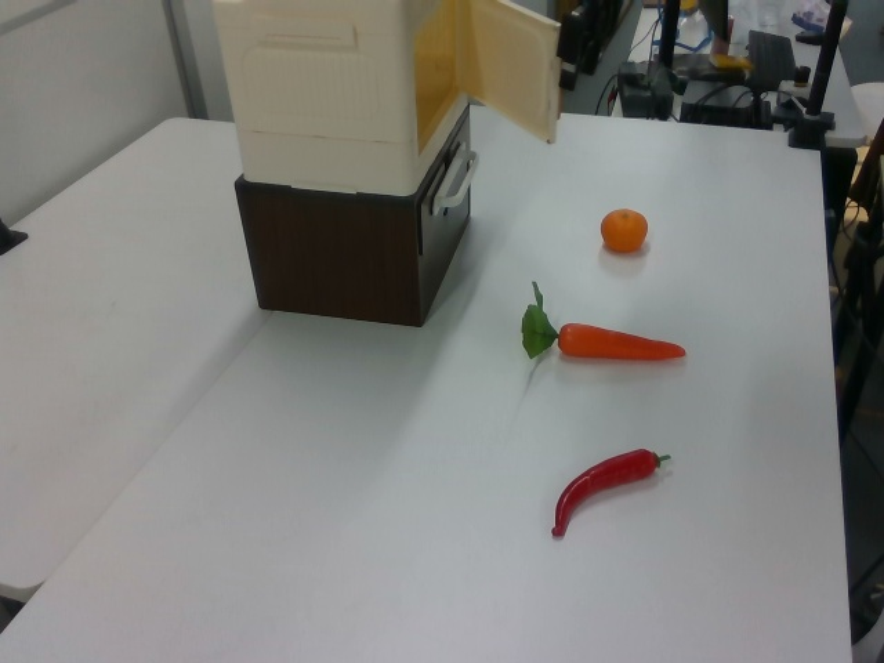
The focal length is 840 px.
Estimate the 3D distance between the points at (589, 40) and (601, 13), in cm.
3.4
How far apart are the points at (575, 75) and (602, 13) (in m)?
0.081
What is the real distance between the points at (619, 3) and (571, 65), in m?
0.111
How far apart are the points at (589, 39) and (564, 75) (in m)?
0.054
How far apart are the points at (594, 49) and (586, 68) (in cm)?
2.8
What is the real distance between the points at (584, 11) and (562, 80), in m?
0.094
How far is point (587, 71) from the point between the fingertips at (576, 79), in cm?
2.8
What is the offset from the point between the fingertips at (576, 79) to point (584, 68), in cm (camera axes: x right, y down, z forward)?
1.4, -1.9, 1.6
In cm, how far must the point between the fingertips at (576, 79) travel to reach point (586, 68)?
2.9
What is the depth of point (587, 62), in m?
1.113
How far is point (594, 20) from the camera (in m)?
1.021
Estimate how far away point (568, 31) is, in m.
1.006
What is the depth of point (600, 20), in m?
1.023
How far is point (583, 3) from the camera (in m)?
1.009
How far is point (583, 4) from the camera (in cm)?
100.8
